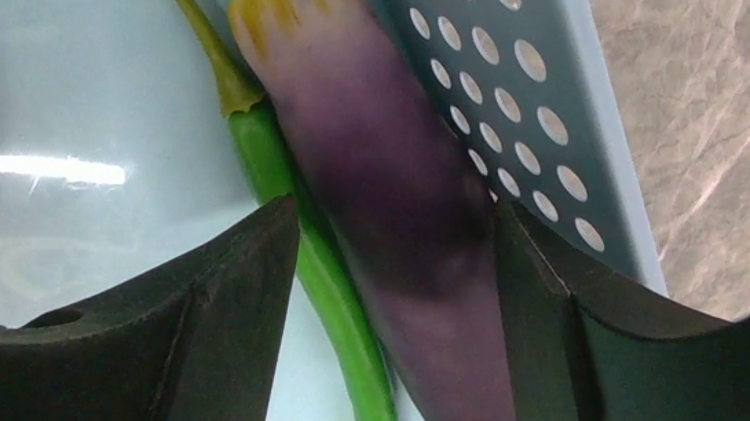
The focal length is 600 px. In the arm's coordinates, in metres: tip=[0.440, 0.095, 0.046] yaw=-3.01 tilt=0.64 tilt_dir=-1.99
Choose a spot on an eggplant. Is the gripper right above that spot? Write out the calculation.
Eggplant: pixel (398, 187)
Where the gripper would land: (396, 211)
Error right in the picture ≈ 0.001 m
Error up in the picture ≈ 0.007 m
Picture right, in the arm's axes = (cos(yaw), sin(yaw)) = (cos(-3.01), sin(-3.01)) = (-0.991, -0.131)
Picture up, in the arm's axes = (-sin(yaw), cos(yaw)) = (0.131, -0.991)
Move = error right × picture right + error up × picture up = 0.001 × (-0.991, -0.131) + 0.007 × (0.131, -0.991) = (0.000, -0.007) m
New position = tip + move = (0.440, 0.095) + (0.000, -0.007) = (0.440, 0.088) m
Length of the move = √(0.000² + (-0.007)²) = 0.007 m
Lined up (within 0.02 m)? 0.007 < 0.02, so yes
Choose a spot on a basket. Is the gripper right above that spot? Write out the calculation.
Basket: pixel (8, 29)
Where the gripper would land: (396, 211)
Error right in the picture ≈ -0.081 m
Error up in the picture ≈ 0.047 m
Picture right, in the arm's axes = (cos(yaw), sin(yaw)) = (cos(-3.01), sin(-3.01)) = (-0.991, -0.131)
Picture up, in the arm's axes = (-sin(yaw), cos(yaw)) = (0.131, -0.991)
Move = error right × picture right + error up × picture up = -0.081 × (-0.991, -0.131) + 0.047 × (0.131, -0.991) = (0.086, -0.036) m
New position = tip + move = (0.440, 0.095) + (0.086, -0.036) = (0.526, 0.059) m
Length of the move = √(0.086² + (-0.036)²) = 0.093 m
Lined up (within 0.02 m)? 0.093 ≥ 0.02, so no
